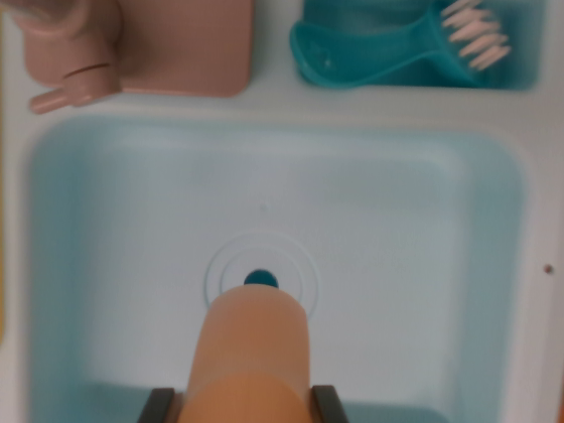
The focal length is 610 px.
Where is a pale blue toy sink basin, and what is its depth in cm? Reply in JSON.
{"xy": [388, 231], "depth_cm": 30.8}
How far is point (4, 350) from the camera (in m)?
0.26
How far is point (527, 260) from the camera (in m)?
0.25
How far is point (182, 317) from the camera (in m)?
0.32
